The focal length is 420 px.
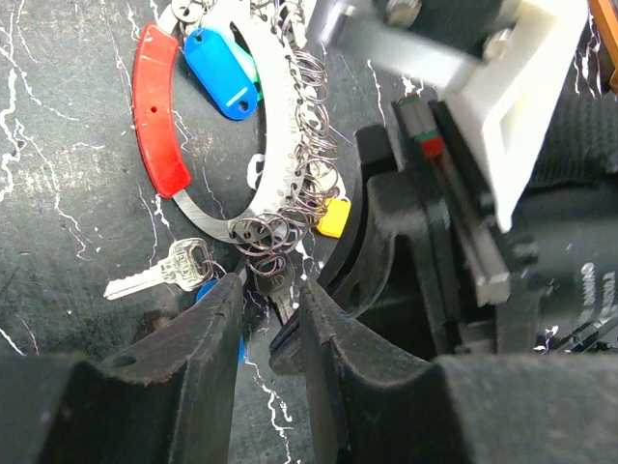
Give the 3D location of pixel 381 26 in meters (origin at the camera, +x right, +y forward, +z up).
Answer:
(0.014, 0.084, 0.040)

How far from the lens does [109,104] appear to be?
0.185 metres

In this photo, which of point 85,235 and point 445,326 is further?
point 85,235

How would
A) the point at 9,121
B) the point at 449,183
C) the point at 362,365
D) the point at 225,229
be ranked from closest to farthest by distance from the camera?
the point at 362,365, the point at 449,183, the point at 9,121, the point at 225,229

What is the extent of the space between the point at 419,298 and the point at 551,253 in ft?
0.124

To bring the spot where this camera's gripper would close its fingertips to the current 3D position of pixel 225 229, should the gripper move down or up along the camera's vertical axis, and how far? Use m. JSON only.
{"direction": "up", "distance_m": 0.020}

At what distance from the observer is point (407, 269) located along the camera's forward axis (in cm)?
12.3

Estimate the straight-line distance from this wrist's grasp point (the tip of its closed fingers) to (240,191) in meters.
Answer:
0.086

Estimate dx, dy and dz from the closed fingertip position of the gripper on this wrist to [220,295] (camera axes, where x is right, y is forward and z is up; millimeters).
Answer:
(-11, -31, 1)

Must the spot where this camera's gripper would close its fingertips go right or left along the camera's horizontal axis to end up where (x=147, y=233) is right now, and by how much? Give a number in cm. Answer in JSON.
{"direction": "left", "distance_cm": 6.2}

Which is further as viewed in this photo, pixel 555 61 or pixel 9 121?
pixel 9 121

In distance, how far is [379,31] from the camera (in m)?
0.084

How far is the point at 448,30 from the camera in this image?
8.6 cm

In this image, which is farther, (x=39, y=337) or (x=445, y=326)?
(x=39, y=337)

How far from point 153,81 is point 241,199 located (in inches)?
2.83

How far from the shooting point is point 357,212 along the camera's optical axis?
15.0 cm

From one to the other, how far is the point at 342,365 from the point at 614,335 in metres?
0.496

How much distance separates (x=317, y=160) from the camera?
0.819 ft

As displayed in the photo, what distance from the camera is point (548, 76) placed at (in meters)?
0.088

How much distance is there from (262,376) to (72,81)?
0.173 m

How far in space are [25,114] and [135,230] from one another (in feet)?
0.218

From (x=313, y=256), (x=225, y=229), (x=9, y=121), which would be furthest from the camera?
(x=313, y=256)

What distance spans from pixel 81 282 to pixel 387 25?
161mm

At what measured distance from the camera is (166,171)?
194 millimetres

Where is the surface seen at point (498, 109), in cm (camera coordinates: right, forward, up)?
(4.0, 9.2, 2.6)

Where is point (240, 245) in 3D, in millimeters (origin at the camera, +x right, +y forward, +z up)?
(-36, 220, -7)

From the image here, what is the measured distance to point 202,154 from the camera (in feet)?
0.687
